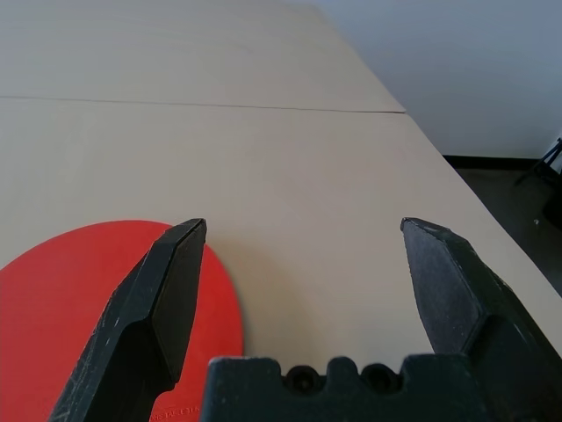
1. Depth reading at the spot at (x=548, y=371)?
Its depth is about 6.5 cm.
2. Is the spot at (x=278, y=352) more distant from the camera than 32 cm?
No.
3. Report the depth value at the spot at (x=162, y=294).
It's about 8.4 cm away.
4. What's the depth to the spot at (x=419, y=390)?
That's 5.8 cm.
5. How far off is the spot at (x=138, y=346) from whoever took this picture?
Looks like 7.8 cm.
